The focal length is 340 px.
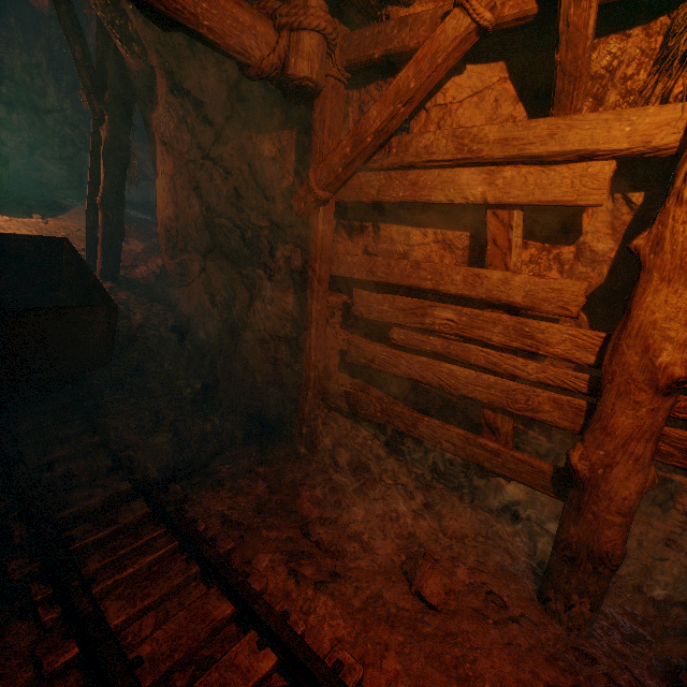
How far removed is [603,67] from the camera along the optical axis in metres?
2.24

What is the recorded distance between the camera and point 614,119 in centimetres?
202

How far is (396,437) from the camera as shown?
3.70 meters

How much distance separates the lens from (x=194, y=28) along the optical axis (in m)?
2.18

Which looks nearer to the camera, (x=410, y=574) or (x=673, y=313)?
(x=673, y=313)

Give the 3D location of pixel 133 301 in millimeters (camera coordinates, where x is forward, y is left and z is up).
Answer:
(6258, 3823, 772)

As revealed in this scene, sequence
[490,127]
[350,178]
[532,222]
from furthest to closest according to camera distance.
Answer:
[350,178], [532,222], [490,127]

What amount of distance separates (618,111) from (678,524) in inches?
120

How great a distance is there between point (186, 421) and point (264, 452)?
114 cm

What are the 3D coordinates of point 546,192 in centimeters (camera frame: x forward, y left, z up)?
(227, -135, 100)

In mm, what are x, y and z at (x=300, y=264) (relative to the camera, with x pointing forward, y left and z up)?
(3627, 459, 833)

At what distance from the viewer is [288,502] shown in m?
3.35

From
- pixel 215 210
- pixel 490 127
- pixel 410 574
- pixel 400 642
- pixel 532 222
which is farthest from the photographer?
pixel 215 210

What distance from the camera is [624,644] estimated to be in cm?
240

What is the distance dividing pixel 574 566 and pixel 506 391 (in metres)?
1.21

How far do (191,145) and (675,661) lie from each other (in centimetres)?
692

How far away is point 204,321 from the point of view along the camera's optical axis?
5574 millimetres

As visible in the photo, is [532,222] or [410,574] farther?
[532,222]

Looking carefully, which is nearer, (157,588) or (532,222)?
(157,588)

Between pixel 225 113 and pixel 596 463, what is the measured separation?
5102 millimetres

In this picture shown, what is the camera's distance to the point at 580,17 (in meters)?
1.83

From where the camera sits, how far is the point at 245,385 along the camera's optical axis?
452 centimetres

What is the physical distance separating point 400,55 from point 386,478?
3736mm
